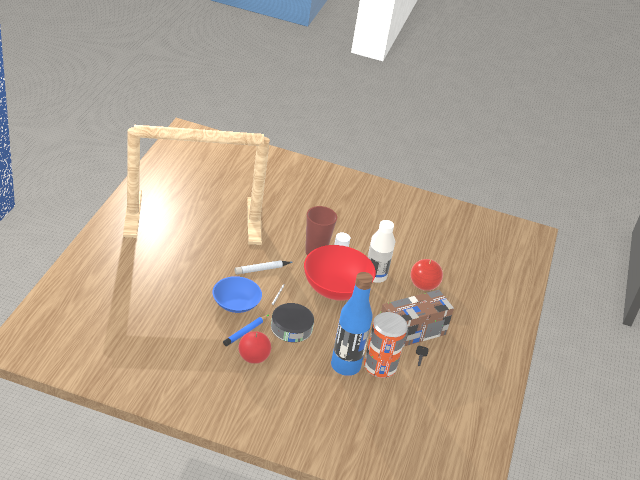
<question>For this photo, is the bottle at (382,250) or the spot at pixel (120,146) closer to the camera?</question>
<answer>bottle at (382,250)</answer>
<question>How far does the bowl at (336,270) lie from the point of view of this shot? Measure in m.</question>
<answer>2.16</answer>
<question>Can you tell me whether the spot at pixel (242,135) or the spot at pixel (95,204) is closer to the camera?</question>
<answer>spot at pixel (242,135)</answer>
